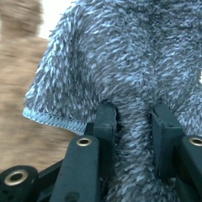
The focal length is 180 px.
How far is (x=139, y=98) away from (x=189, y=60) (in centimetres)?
3.7

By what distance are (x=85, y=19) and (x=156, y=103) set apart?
0.06 meters

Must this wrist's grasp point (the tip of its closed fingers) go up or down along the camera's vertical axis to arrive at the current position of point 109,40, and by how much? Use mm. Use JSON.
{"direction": "up", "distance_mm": 36}

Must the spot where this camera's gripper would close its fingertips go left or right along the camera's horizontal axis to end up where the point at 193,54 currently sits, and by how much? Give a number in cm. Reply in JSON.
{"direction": "right", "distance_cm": 3.3}

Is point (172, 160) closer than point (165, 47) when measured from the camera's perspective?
Yes

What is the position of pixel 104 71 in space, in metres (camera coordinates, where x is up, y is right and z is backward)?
(0.014, 0.002, -0.089)

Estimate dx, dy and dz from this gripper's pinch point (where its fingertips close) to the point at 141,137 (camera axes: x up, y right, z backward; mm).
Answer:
(-11, 2, 26)

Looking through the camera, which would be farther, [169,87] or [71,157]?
[169,87]

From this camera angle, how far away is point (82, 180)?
5.2 cm

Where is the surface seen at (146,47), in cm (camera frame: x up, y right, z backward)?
(2.7, 2.3, -9.1)

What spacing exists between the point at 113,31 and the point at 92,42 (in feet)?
0.04

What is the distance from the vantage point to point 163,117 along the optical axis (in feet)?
0.26

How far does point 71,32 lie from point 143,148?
6.5 centimetres

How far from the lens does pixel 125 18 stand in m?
0.09

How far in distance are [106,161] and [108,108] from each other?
25 millimetres

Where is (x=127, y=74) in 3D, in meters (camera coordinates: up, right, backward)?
(0.013, 0.013, -0.088)

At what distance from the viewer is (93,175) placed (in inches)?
2.11

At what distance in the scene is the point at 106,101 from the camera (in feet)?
0.30

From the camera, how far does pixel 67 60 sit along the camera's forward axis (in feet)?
0.30

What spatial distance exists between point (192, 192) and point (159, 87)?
0.170 feet

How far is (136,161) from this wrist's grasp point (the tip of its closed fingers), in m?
0.04

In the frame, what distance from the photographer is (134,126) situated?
0.09 m

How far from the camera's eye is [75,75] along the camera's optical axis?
0.308ft

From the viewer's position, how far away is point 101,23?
88 millimetres
